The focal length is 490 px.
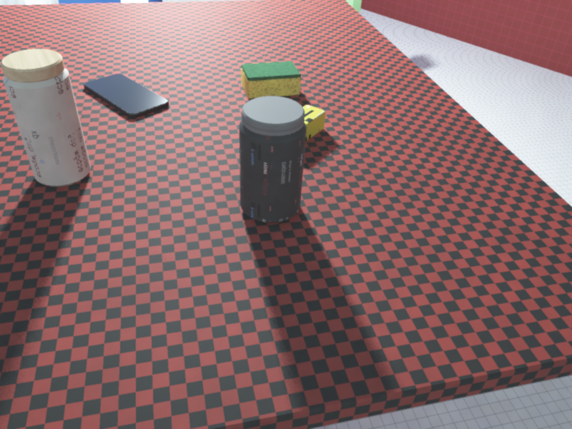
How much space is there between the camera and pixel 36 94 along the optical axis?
1.760 feet

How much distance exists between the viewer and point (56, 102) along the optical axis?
1.817 feet

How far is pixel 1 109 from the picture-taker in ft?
2.523

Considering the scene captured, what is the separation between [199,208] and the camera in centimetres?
59.8

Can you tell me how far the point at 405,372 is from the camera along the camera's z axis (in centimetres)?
43.3

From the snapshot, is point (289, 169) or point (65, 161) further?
point (65, 161)

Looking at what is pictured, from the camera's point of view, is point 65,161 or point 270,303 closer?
point 270,303

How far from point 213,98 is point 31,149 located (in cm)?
32.9

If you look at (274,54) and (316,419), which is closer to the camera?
(316,419)

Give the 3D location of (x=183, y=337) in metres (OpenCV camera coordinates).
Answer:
(-0.093, 0.112, 0.450)

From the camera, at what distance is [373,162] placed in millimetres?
698

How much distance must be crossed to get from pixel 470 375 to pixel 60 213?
0.472m

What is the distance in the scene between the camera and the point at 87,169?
0.632 metres

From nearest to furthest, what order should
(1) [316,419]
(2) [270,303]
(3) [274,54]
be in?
(1) [316,419]
(2) [270,303]
(3) [274,54]

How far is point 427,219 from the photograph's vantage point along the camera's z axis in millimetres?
602

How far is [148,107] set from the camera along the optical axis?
2.552 feet

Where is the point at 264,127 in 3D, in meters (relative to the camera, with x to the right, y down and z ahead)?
(-0.021, -0.088, 0.502)

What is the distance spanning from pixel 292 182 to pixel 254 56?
1.708ft

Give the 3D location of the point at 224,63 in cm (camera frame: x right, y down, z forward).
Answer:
(-11.8, -29.1, 95.2)

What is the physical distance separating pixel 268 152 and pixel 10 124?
0.454 meters

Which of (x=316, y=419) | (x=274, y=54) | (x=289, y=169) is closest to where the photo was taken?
(x=316, y=419)

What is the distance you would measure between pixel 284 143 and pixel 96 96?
452 millimetres

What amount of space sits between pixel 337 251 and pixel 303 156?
0.112m
